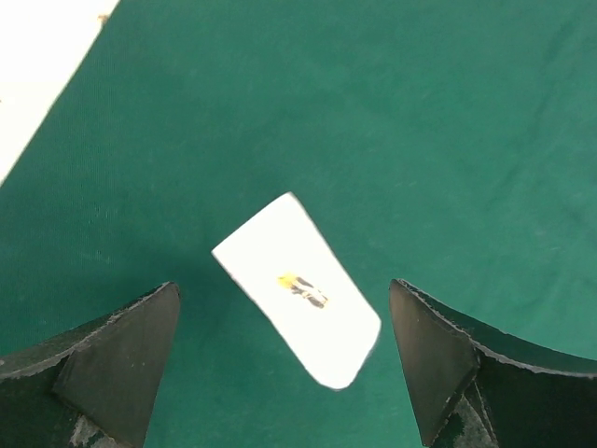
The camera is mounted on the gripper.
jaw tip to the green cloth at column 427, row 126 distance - 17.3cm
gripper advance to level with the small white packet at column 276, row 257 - 4.5cm
